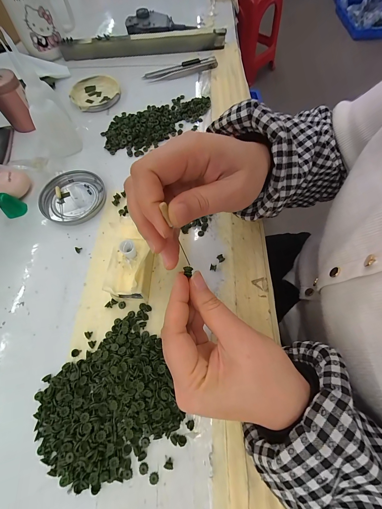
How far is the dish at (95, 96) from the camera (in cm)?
38.5
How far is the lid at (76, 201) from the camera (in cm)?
29.3
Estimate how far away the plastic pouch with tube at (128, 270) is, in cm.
22.7
